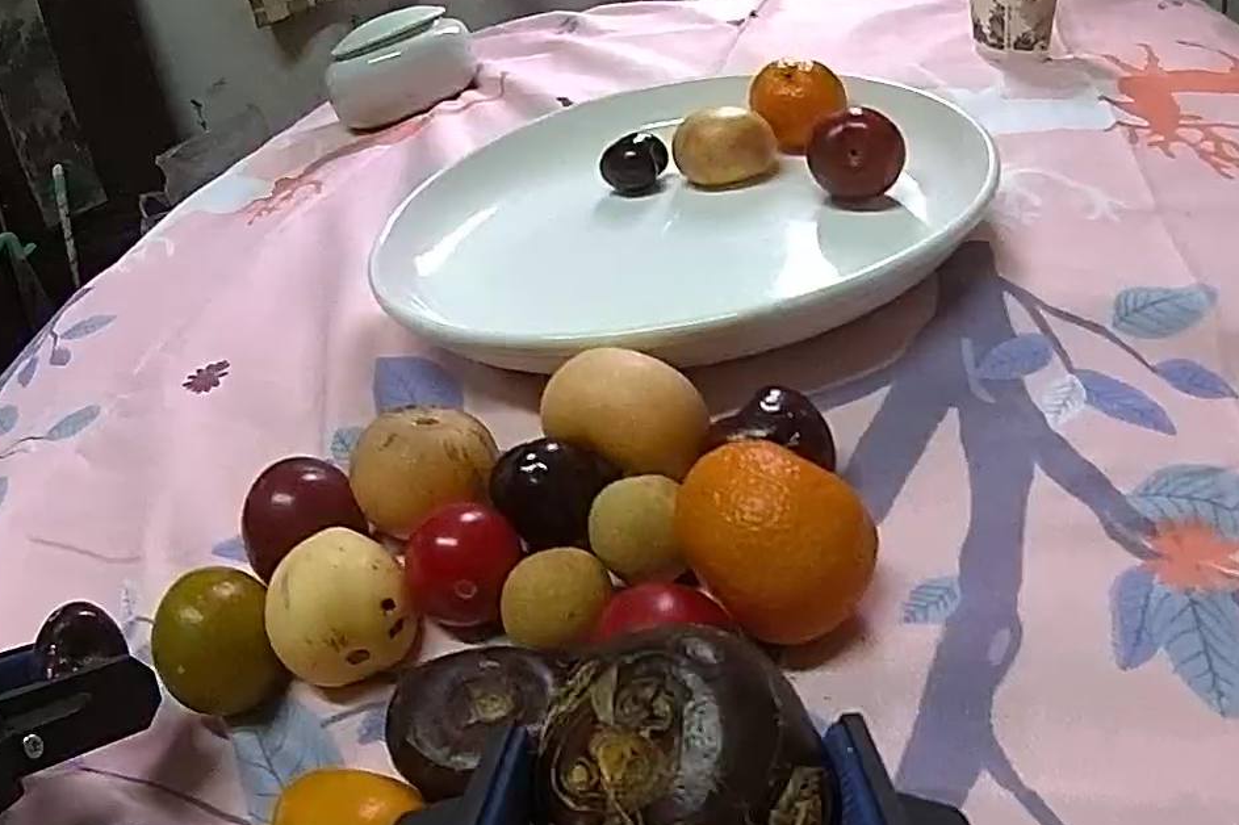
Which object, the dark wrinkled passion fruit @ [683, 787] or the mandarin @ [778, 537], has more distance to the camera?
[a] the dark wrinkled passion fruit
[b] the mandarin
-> b
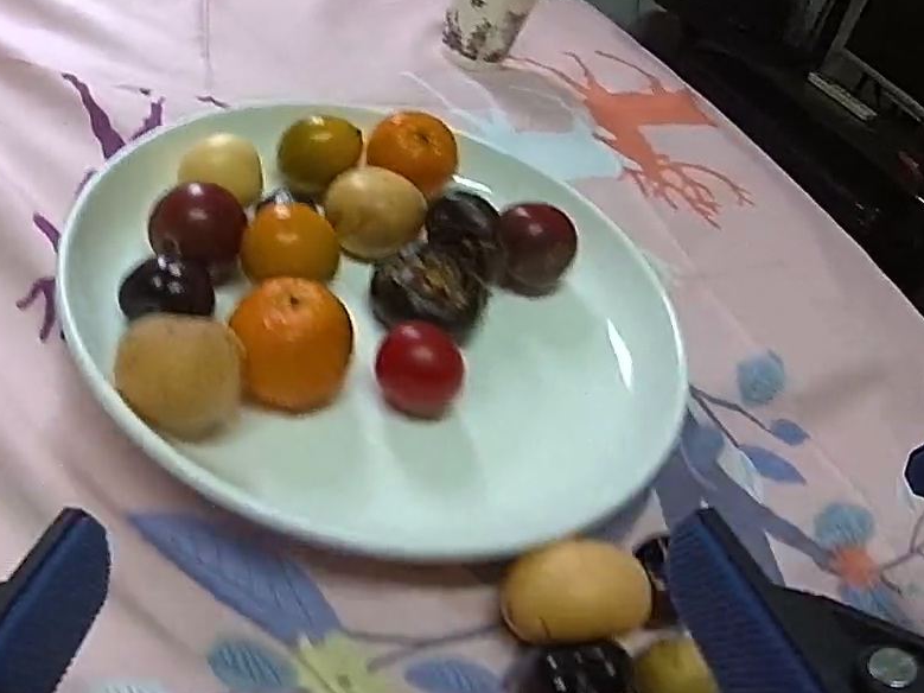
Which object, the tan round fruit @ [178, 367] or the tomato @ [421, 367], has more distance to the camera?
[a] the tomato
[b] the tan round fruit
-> a
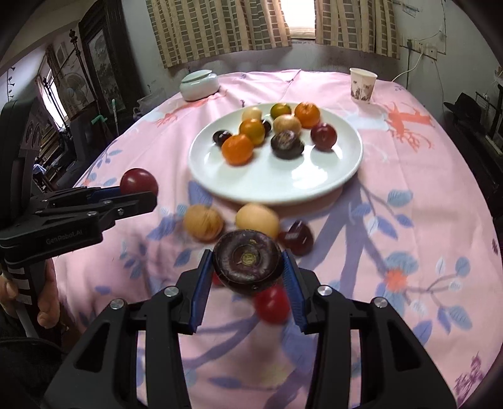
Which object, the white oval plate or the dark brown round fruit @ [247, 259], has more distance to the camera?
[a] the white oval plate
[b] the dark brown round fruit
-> a
